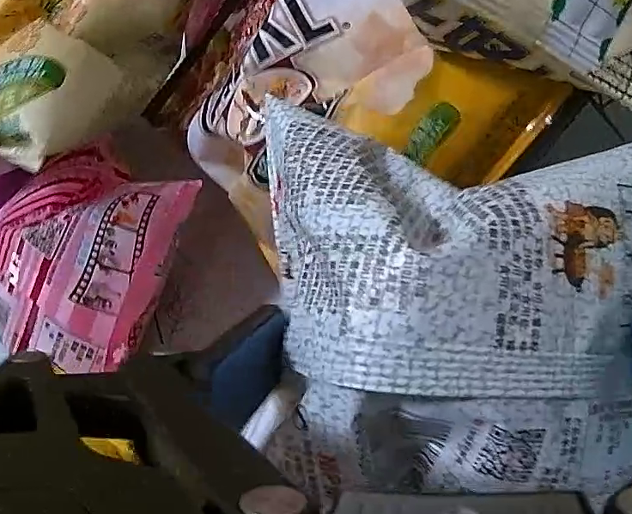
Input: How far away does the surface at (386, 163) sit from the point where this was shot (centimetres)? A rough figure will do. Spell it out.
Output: Twelve centimetres.
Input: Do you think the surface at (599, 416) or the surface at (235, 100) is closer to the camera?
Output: The surface at (599, 416).
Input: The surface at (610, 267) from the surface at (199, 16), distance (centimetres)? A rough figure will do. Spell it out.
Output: Seventeen centimetres.
